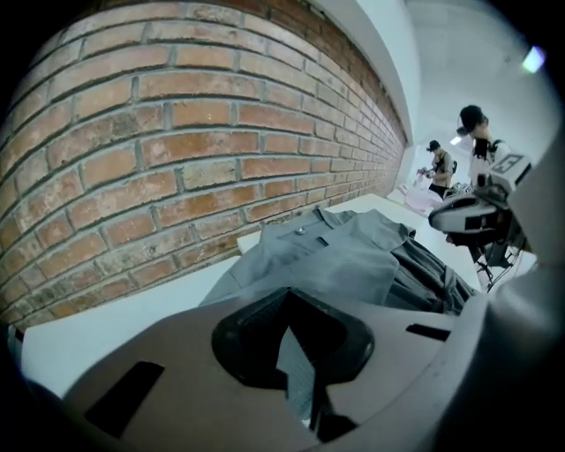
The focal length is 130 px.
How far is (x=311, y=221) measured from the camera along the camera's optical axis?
38.3 cm

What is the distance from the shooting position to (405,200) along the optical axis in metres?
0.68

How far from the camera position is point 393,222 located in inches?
15.26

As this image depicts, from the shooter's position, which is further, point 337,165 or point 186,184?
point 337,165

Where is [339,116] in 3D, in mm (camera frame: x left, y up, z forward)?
(-196, 400, 390)

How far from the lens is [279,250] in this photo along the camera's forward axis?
0.27 m

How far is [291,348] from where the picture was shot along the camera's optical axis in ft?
0.43

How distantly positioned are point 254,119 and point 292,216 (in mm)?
317

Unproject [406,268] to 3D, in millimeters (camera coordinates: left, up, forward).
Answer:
(-269, -99, 229)

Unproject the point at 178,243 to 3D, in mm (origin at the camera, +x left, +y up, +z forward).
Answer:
(237, -41, 247)

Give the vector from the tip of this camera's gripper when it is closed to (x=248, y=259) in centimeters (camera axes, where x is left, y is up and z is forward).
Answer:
(7.9, -1.4, 13.3)

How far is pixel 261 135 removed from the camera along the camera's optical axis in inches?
10.53

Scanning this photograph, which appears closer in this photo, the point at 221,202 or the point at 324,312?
the point at 324,312

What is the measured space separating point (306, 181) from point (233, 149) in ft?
0.86

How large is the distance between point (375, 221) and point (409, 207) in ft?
1.53

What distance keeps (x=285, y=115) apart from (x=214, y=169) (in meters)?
0.22

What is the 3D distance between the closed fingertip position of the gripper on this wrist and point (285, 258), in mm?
147

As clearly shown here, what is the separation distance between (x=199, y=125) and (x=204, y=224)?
203 mm

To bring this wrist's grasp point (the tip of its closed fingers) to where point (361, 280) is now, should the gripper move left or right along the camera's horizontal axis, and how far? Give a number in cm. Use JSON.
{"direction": "right", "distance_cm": 13.2}

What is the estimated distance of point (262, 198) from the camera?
352mm

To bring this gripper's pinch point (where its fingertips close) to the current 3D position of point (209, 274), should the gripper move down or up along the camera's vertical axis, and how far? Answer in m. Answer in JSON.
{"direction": "down", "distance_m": 0.043}

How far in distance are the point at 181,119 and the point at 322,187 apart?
487 millimetres

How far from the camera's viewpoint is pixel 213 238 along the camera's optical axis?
0.995 feet

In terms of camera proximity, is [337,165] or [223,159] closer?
[223,159]

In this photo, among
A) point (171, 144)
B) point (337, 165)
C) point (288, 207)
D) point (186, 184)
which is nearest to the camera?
point (171, 144)

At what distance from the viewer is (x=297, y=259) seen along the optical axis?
0.26 metres

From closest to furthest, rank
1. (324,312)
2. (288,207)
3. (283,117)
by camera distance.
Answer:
1. (324,312)
2. (283,117)
3. (288,207)
